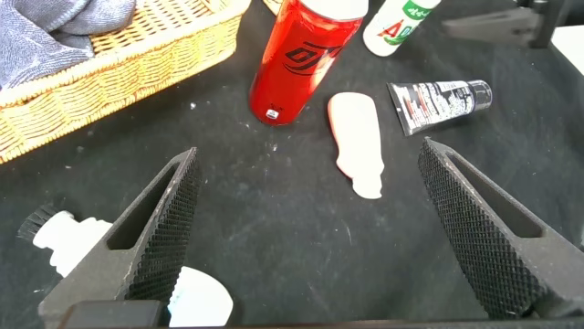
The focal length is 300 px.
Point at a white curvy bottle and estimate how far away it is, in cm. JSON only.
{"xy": [351, 105], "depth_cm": 31.9}
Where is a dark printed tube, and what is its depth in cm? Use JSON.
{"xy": [434, 101], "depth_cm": 37.4}
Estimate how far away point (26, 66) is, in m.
0.183
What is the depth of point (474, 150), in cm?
39.8
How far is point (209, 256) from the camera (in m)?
0.242
